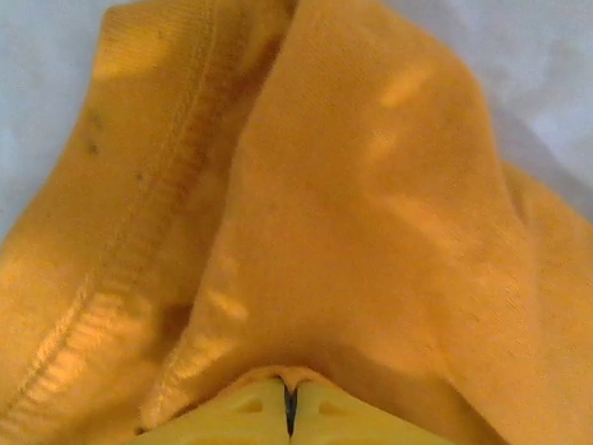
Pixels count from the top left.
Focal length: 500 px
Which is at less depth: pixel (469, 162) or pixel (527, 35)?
Pixel (469, 162), it seems.
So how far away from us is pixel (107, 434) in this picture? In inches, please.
4.4 inches.
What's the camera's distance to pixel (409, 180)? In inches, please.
3.9 inches, roughly.
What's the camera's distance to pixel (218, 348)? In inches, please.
Roughly 3.8 inches from the viewpoint.
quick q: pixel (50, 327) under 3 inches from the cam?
no
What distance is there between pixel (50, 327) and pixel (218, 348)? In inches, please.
approx 1.4 inches
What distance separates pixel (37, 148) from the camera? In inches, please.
That's 4.1 inches.
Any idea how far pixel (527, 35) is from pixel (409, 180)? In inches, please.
About 2.2 inches.
